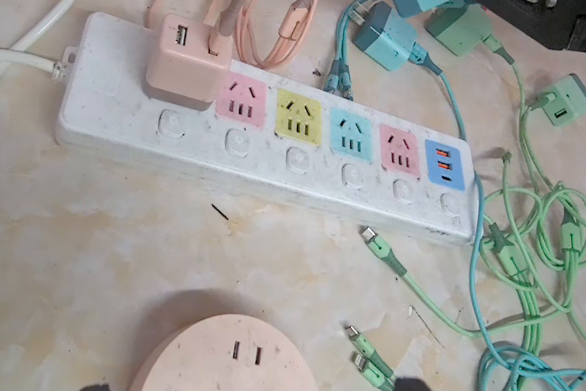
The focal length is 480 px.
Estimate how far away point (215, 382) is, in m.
0.235
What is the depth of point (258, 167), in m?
0.293
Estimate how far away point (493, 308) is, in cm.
36.6
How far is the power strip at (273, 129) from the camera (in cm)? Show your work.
True span ≈ 8.2 cm
Edge pixels: (255, 195), (288, 79)
Span in pixels = sqrt((288 - 255)^2 + (195 - 79)^2) = 121 px
Distance from the camera = focal length * true span / span in pixels = 480 * 8.2 / 121 = 32.5 cm
